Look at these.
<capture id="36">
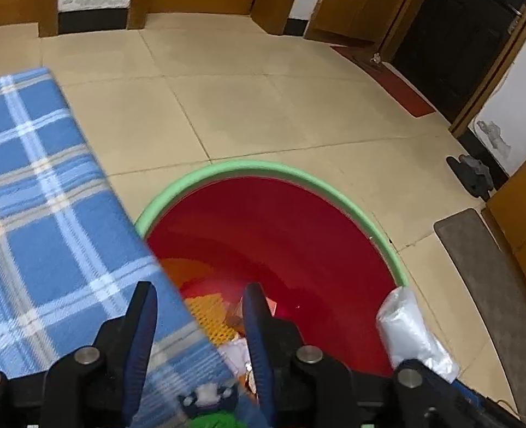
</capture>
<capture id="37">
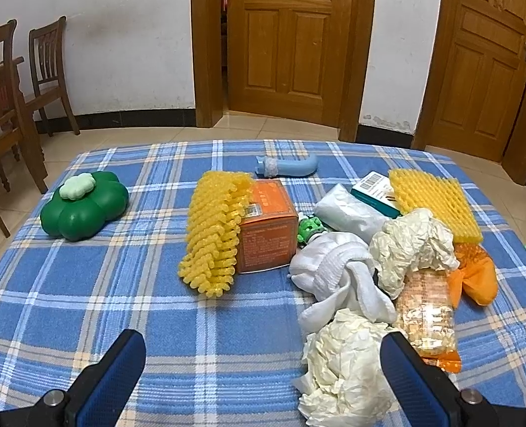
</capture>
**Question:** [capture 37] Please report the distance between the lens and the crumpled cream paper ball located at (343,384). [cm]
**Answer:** 12.0 centimeters

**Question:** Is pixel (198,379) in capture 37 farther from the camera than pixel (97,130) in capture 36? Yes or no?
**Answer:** no

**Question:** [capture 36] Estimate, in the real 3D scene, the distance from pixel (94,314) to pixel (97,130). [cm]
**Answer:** 96.4 centimeters

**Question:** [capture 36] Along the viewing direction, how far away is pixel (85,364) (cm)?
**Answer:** 6.6 centimeters

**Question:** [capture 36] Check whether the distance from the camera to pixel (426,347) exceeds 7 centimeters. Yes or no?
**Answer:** yes

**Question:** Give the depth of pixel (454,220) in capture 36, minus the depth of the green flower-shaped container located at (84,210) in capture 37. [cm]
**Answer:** 110.7 centimeters

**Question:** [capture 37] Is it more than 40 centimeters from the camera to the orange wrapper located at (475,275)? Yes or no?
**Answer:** no

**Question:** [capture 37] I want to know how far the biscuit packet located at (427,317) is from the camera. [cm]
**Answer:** 16.3 centimeters

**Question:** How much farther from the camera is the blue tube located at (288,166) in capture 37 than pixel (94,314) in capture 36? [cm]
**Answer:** 16.6 centimeters

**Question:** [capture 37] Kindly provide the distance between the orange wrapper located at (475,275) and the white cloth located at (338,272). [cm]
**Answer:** 12.4 centimeters

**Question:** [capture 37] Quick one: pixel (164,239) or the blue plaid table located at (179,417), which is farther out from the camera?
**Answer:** pixel (164,239)

